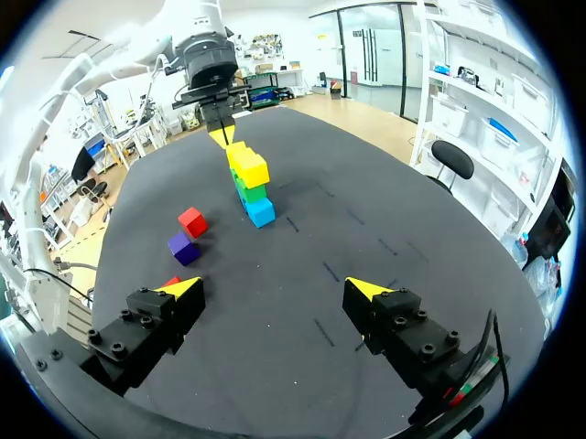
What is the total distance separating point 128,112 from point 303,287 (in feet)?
7.754

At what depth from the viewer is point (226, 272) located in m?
0.228

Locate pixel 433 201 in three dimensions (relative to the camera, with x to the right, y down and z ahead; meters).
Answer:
(0.273, -0.020, 0.265)

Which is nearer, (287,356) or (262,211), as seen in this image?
(287,356)

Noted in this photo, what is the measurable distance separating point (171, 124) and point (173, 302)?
13.422 ft

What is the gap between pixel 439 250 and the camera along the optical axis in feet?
0.657

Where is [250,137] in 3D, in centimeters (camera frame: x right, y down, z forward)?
(-8.6, -21.6, 52.0)

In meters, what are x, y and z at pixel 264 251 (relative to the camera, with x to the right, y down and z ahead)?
(-0.021, 0.050, 0.245)

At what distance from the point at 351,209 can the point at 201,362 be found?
0.282 metres

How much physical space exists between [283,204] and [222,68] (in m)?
0.225

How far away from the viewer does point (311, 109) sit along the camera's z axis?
309.3 cm

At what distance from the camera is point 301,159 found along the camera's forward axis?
395mm

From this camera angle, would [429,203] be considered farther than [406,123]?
No

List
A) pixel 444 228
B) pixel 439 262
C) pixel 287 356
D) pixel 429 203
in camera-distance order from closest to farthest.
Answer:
pixel 287 356
pixel 439 262
pixel 444 228
pixel 429 203

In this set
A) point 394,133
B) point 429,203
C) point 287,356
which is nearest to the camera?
point 287,356

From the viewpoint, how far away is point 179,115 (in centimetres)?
317.1

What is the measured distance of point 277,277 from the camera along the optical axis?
0.216 meters

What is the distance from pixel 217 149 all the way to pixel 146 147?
11.359 feet

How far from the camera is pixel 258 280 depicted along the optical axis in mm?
216

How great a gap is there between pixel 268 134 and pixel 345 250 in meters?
0.408

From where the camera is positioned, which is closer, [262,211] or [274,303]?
[274,303]

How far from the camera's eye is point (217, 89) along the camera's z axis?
250 millimetres

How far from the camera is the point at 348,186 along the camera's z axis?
31.8cm
